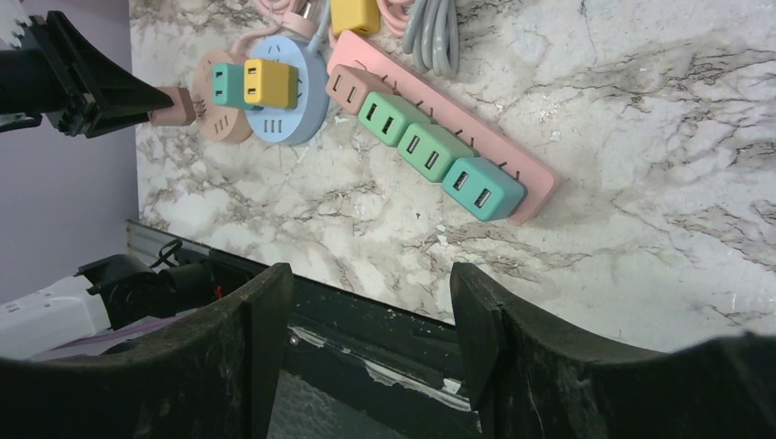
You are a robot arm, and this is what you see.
[request] Starting at the gripper's fingertips, how far do you go along each camera axis (x right, y down, z forward) to get to the yellow plug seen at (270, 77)? Answer in centimeters as x, y, z.
[reply] (-10.3, -15.1, 21.1)
[request] What move, in centimeters along the camera axes (x right, y down, z forward), would bring the gripper's fingertips exactly to the long pink power strip?
[reply] (-2.2, -16.4, 19.3)
